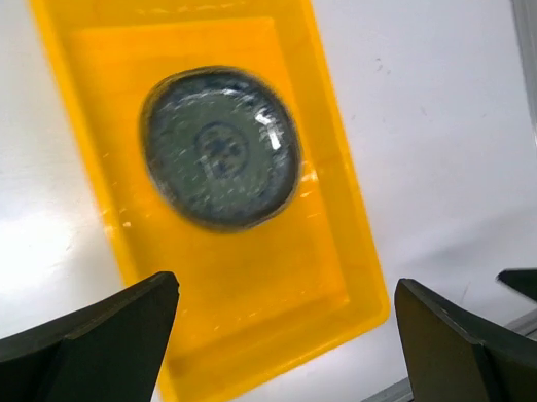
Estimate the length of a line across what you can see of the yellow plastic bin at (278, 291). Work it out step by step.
Real span ≈ 24.0 cm
Edge pixels: (100, 206), (342, 127)
Span in the image = √((342 - 100)² + (206 - 127)²) = 255 px
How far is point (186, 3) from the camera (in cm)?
37.7
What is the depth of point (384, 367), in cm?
51.1
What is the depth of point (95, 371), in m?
0.09
